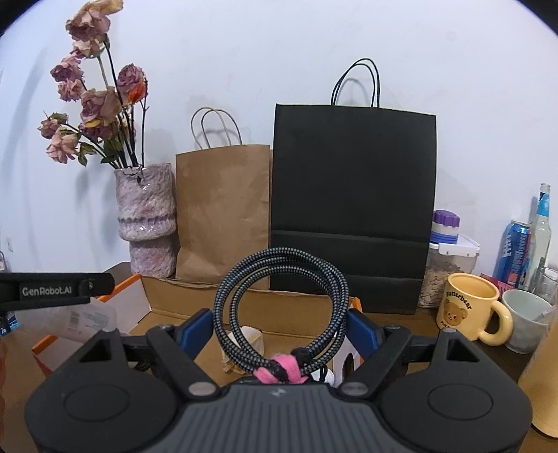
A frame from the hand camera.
The camera sees the spot at pixel (186, 335) at a depth of 10.1 cm.
From the look of it, the spot at pixel (300, 154) is 36.5 cm from the camera.
Taking depth into account, the spot at pixel (186, 335) and the spot at pixel (396, 264) are 35.3 cm apart.
Measured point to point, the spot at pixel (300, 154) and the spot at pixel (173, 354) are 34.8 cm apart.
Along the camera's viewing axis, the spot at pixel (152, 325) is 35.2 cm out.
Relative to the camera, the spot at pixel (396, 264) sits at a depth of 37.6 cm.
